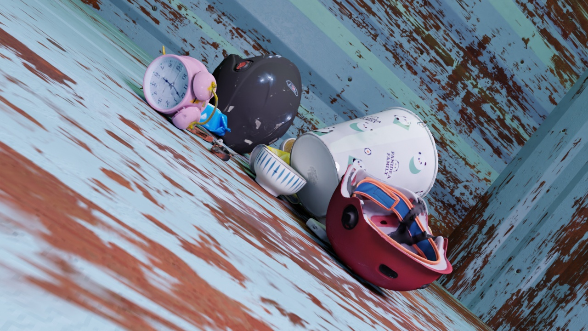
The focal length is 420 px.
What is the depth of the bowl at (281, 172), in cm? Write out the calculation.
Edge pixels: (251, 152), (296, 192)
Real size ≈ 12.4 cm
Size in pixels = √((296 - 251)² + (192 - 152)²) = 60 px
Depth = focal length × real size / size in pixels = 420 × 12.4 / 60 = 86.8 cm
